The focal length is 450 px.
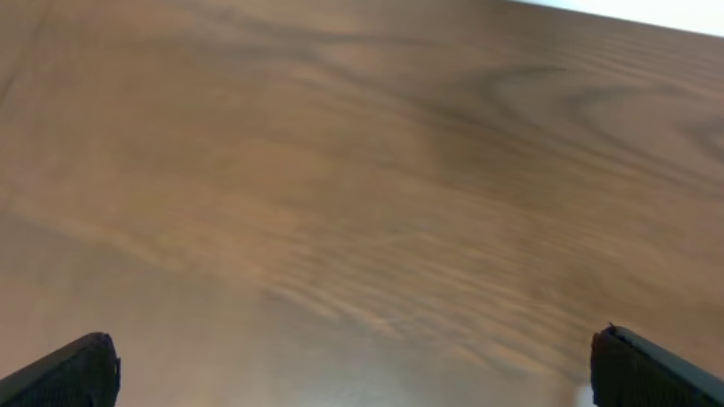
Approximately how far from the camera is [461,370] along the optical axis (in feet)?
1.229

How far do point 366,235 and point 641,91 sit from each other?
292 mm

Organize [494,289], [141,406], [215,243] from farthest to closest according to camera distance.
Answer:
[215,243] > [494,289] > [141,406]

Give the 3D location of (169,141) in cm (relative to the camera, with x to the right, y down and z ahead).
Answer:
(-20.2, -6.5, 46.8)

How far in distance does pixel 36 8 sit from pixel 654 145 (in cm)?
70.0

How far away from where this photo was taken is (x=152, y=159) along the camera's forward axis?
0.466 m

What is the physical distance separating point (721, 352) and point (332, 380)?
31.7cm

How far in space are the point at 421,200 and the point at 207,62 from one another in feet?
0.921

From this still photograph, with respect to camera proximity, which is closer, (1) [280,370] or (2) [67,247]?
(1) [280,370]

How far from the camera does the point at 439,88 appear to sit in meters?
0.441

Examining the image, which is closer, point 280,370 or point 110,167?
point 280,370

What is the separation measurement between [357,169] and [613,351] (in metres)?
0.353

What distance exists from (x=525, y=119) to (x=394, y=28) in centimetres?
16.7

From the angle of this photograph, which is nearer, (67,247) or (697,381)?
(697,381)

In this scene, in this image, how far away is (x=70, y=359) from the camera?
0.270 ft

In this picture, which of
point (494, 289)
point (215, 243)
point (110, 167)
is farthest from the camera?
point (110, 167)

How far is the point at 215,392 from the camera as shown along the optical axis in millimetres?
398

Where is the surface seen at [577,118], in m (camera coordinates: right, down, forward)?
(0.203, -0.080, 0.413)

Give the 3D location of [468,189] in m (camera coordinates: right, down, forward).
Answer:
(0.098, -0.013, 0.412)

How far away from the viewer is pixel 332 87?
458 millimetres

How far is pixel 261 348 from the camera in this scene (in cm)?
40.2

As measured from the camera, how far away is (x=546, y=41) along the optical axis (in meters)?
0.437

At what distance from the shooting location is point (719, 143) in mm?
389
